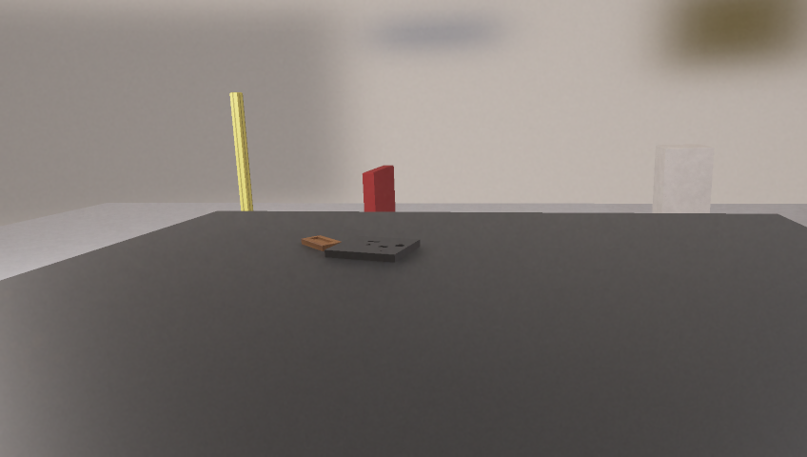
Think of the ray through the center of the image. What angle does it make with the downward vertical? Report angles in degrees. 78
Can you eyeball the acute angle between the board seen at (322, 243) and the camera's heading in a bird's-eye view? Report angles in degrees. 37
